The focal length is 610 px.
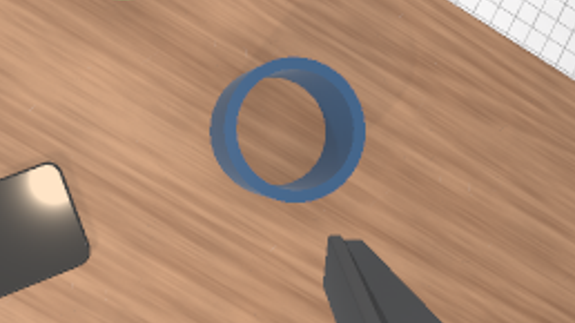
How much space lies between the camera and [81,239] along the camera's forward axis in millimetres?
389

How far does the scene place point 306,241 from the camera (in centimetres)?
44.6

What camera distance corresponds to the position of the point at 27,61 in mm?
382

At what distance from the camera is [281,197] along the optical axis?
1.277 feet

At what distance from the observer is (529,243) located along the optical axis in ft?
1.636

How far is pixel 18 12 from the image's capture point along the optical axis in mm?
379

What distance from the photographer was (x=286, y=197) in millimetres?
390
